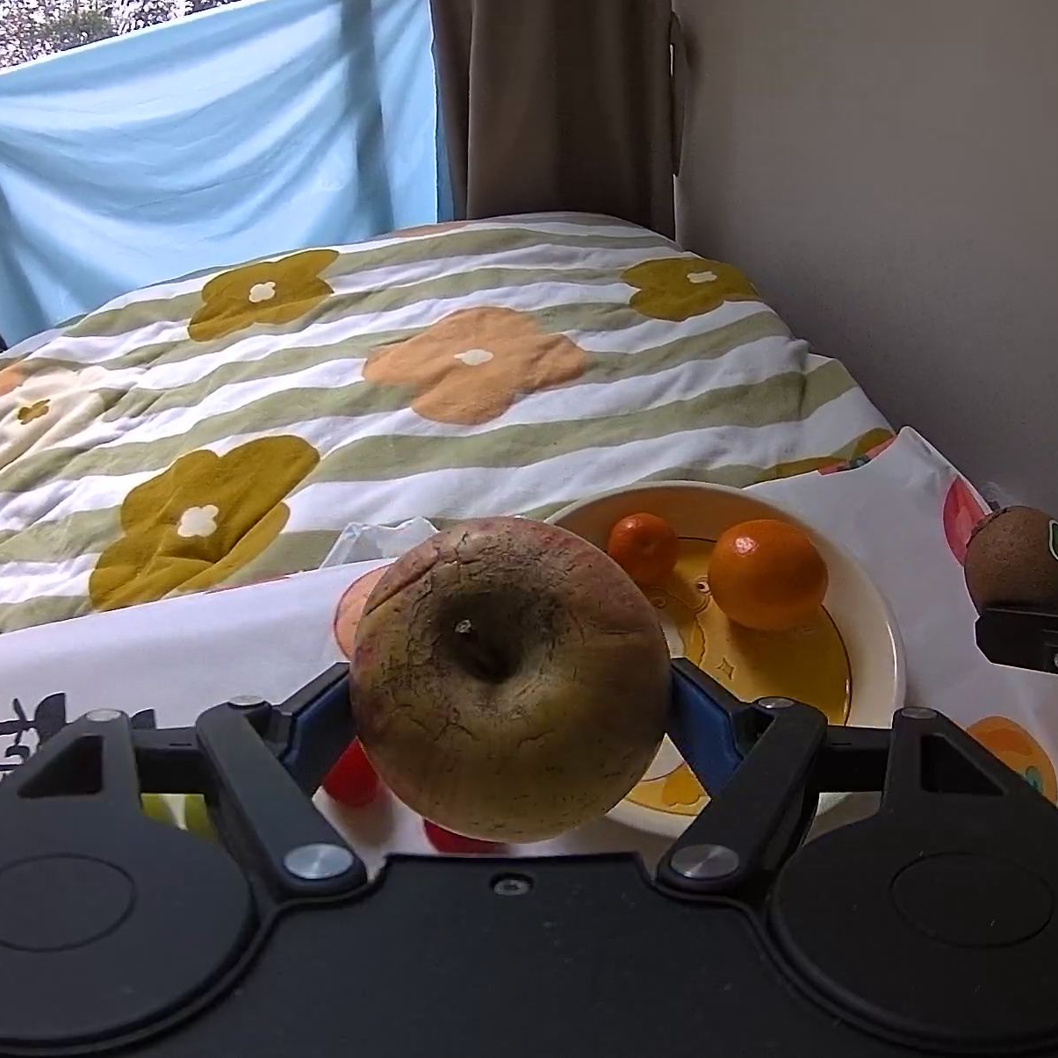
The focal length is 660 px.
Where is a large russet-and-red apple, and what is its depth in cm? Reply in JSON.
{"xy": [510, 663], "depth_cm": 12.9}
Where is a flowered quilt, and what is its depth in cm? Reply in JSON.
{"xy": [197, 434], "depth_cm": 79.2}
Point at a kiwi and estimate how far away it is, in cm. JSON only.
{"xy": [1027, 560], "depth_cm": 15.2}
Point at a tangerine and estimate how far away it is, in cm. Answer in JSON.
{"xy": [768, 580], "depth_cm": 29.4}
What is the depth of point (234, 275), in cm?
110.2
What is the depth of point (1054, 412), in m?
0.624
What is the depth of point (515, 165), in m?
1.305
